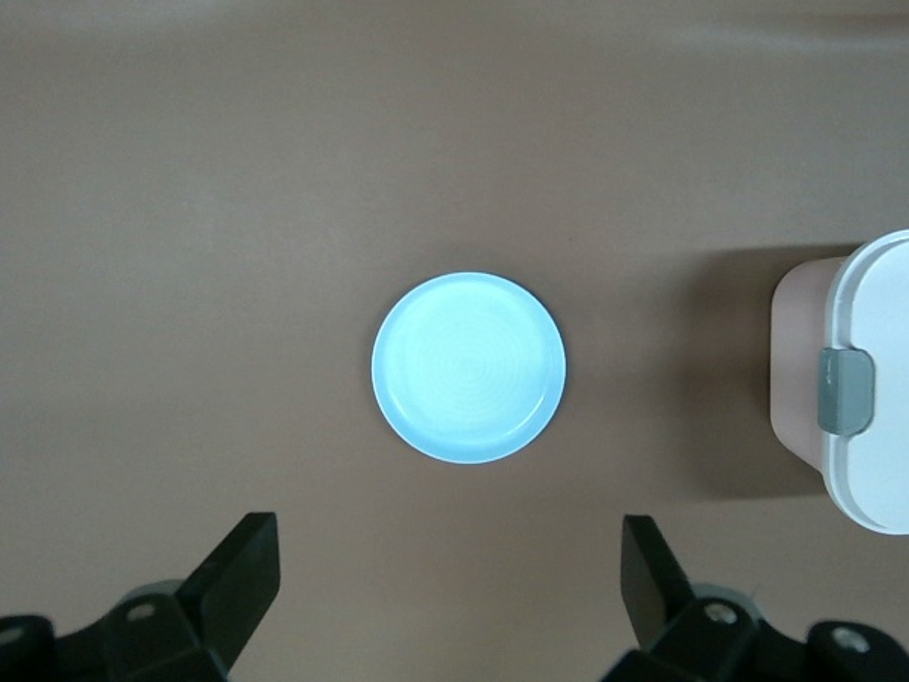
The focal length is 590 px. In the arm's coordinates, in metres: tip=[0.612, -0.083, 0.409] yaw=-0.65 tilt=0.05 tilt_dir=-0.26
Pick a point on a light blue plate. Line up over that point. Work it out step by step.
Light blue plate: at (470, 351)
Spot straight below the gripper: (458, 362)
Error right in the picture ≈ 0.012 m
Error up in the picture ≈ 0.010 m
Picture right, in the arm's axes = (cos(yaw), sin(yaw)) = (cos(-0.65), sin(-0.65)) = (0.796, -0.605)
Picture up, in the arm's axes = (-sin(yaw), cos(yaw)) = (0.605, 0.796)
Move = error right · picture right + error up · picture up = 0.012 · (0.796, -0.605) + 0.010 · (0.605, 0.796) = (0.016, 0.001) m
New position = tip + move = (0.612, -0.083) + (0.016, 0.001) = (0.628, -0.082) m
Length of the move = √(0.016² + 0.001²) = 0.016 m
Lined up before moving (within 0.02 m)? 0.016 < 0.02, so yes
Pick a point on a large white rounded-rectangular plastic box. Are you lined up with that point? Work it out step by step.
Large white rounded-rectangular plastic box: at (867, 324)
Spot straight below the gripper: (458, 362)
Error right in the picture ≈ 0.304 m
Error up in the picture ≈ 0.041 m
Picture right, in the arm's axes = (cos(yaw), sin(yaw)) = (cos(-0.65), sin(-0.65)) = (0.796, -0.605)
Picture up, in the arm's axes = (-sin(yaw), cos(yaw)) = (0.605, 0.796)
Move = error right · picture right + error up · picture up = 0.304 · (0.796, -0.605) + 0.041 · (0.605, 0.796) = (0.267, -0.151) m
New position = tip + move = (0.612, -0.083) + (0.267, -0.151) = (0.879, -0.234) m
Length of the move = √(0.267² + (-0.151)²) = 0.307 m
Lined up (within 0.02 m)? 0.307 ≥ 0.02, so no
